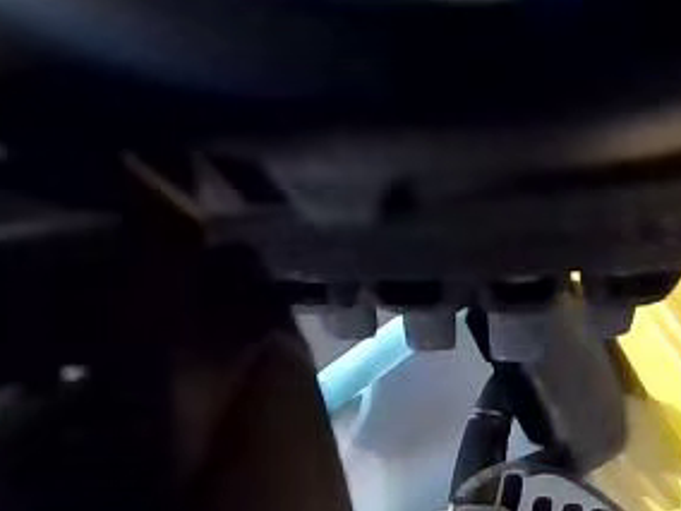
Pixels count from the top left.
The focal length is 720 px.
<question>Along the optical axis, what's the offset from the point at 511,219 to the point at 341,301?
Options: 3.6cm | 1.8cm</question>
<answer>3.6cm</answer>
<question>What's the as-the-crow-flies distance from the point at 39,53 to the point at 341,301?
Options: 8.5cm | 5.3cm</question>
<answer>5.3cm</answer>
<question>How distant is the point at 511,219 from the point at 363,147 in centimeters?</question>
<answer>1.5cm</answer>
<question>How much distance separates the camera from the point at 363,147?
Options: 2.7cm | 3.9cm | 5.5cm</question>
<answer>5.5cm</answer>
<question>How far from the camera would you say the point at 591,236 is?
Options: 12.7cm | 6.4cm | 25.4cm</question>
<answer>6.4cm</answer>
